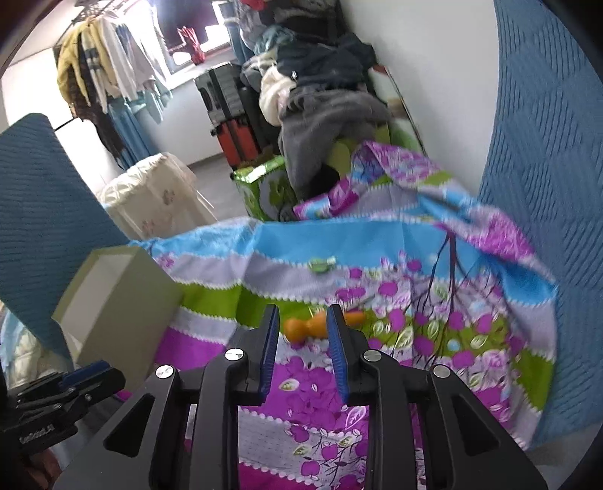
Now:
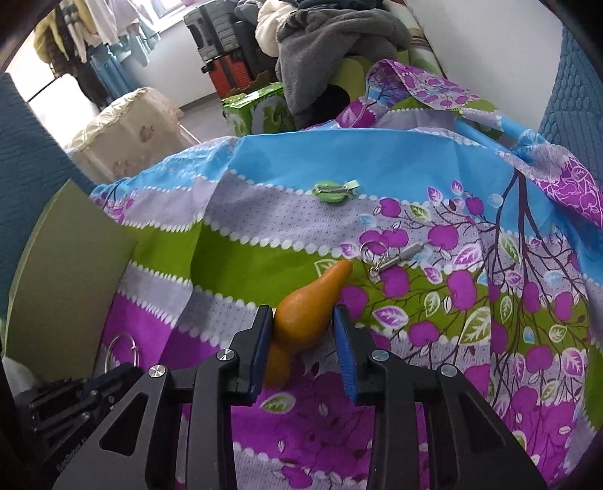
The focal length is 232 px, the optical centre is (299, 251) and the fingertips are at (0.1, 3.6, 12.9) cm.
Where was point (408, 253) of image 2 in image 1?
[365, 300]
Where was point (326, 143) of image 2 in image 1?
[317, 230]
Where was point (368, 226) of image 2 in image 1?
[340, 285]
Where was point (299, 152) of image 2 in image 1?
[299, 236]
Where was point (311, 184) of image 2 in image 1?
[306, 260]
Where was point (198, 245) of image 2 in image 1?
[239, 298]
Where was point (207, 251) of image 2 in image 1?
[245, 302]
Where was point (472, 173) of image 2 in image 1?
[414, 242]
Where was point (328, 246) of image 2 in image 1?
[317, 298]
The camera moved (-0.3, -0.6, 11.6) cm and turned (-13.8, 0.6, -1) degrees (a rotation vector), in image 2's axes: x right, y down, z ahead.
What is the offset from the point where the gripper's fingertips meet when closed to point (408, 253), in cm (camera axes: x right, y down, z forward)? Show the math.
Same point in image 1: (365, 300)
Lens distortion: too large to triangulate
Depth by eye ~ 14.5 cm
Right of the camera ~ 7.4 cm
Down from the camera ~ 0.1 cm
From the fingertips = (right, down, depth) - fingertips = (7.4, 0.1, 14.5) - (0.1, 3.6, 12.9) = (7.3, -3.5, 1.6) cm
Between the fingers? no
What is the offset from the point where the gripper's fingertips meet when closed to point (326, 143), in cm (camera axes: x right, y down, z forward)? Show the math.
Same point in image 1: (317, 230)
Lens distortion: too large to triangulate
Depth by eye ~ 19.2 cm
Right of the camera ~ 2.5 cm
Down from the camera ~ -9.8 cm
From the fingertips = (right, down, depth) - fingertips = (2.5, -9.8, 19.2) - (0.1, 3.6, 12.9) = (2.4, -13.4, 6.3) cm
Between the fingers? no
